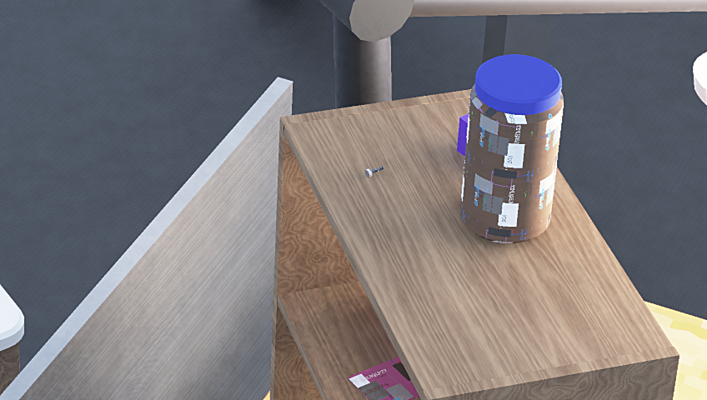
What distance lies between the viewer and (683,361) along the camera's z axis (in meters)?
3.071

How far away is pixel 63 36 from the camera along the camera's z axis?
16.185ft

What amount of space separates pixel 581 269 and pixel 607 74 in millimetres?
2710

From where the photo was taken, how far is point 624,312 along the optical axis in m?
2.191

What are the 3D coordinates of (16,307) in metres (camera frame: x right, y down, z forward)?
(-0.447, 0.142, 3.564)

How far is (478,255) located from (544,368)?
0.498 feet

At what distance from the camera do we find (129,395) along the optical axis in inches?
118.42

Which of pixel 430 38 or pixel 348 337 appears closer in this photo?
pixel 348 337

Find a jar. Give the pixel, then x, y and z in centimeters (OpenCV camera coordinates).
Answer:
(512, 148), at (13.0, -4.2, 219.3)

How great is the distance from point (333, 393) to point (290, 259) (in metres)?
0.153

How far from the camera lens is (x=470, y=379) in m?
2.113

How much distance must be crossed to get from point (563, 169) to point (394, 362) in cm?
227.4

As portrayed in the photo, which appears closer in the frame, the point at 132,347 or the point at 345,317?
the point at 345,317

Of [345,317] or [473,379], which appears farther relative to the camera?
[345,317]

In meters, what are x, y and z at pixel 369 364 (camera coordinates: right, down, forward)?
(0.015, 0.148, 2.422)

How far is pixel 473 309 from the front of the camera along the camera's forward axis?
7.167 ft

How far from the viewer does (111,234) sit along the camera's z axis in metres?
4.457

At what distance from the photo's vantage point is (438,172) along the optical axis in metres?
2.337
